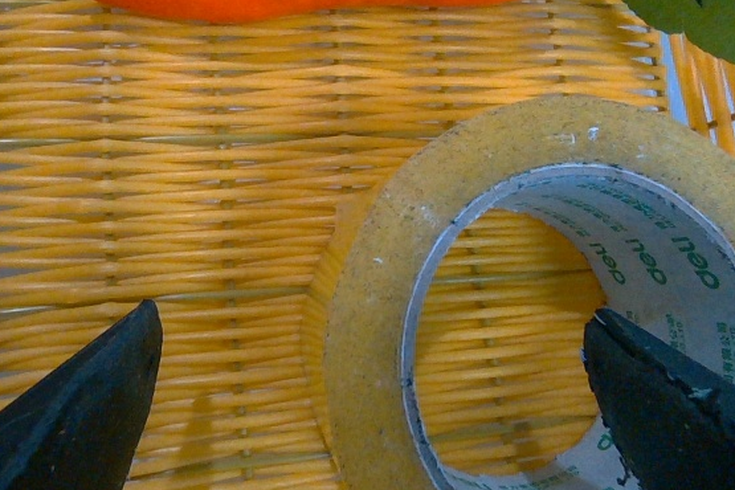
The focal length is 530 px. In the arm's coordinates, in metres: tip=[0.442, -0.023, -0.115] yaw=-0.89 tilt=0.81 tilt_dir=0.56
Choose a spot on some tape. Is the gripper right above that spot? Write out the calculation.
Tape: pixel (645, 197)
Where the gripper would land: (365, 322)
Error right in the image ~ 0.061 m
Error up in the image ~ 0.028 m
Image right, in the arm's axes = (cos(yaw), sin(yaw)) = (cos(-0.89), sin(-0.89)) = (0.629, -0.777)
Image up, in the arm's axes = (-sin(yaw), cos(yaw)) = (0.777, 0.629)
Move = error right * image right + error up * image up = 0.061 * (0.629, -0.777) + 0.028 * (0.777, 0.629) = (0.060, -0.030) m
Goal = tip + move = (0.442, -0.023) + (0.060, -0.030) = (0.502, -0.053) m
Distance to move = sqrt(0.060**2 + (-0.030)**2) = 0.067 m
Lined up (within 0.02 m)? 0.067 >= 0.02, so no
